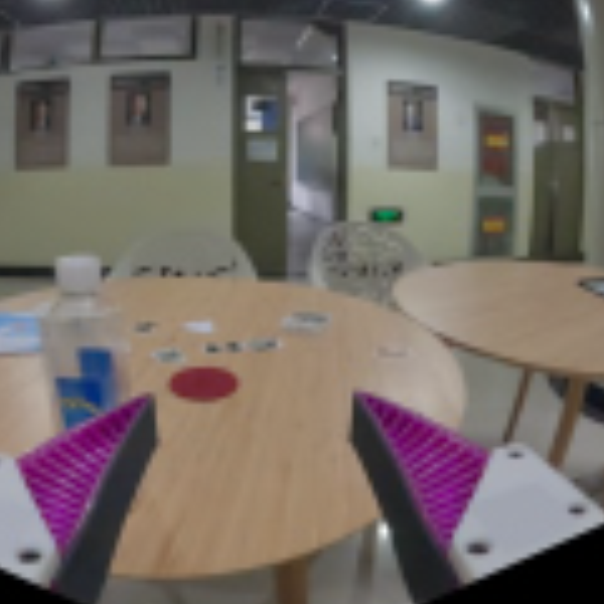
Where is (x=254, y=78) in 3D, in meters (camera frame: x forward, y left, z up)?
(4.087, 0.457, 2.280)

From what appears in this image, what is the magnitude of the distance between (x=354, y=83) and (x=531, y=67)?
265.0cm

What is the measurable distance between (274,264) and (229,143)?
1.36 meters

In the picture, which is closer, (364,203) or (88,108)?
(88,108)

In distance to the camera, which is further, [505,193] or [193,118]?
[505,193]

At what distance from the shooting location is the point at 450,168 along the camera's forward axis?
468.4 cm

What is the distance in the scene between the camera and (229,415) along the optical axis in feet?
1.59

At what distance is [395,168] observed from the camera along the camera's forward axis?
4.54 m

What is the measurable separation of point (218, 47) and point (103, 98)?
128.5 centimetres

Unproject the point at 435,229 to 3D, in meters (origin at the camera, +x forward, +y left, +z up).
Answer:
(4.878, -1.549, 0.796)

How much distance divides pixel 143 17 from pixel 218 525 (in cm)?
456.8

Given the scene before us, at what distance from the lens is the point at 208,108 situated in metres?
4.01

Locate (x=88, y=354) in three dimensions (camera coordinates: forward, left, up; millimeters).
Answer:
(283, 148, -41)

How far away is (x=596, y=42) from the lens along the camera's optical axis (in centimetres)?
161.8

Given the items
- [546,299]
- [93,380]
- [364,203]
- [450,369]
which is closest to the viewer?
[93,380]

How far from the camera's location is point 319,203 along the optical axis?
4.70 metres

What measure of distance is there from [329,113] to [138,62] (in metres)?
2.10

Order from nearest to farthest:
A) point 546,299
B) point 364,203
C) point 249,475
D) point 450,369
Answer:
1. point 249,475
2. point 450,369
3. point 546,299
4. point 364,203

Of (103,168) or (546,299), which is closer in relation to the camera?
(546,299)

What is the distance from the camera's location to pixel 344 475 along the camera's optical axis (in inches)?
15.33

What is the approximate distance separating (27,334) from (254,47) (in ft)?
14.14

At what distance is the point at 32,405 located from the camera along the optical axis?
44.6 cm

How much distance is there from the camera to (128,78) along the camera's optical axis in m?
3.66
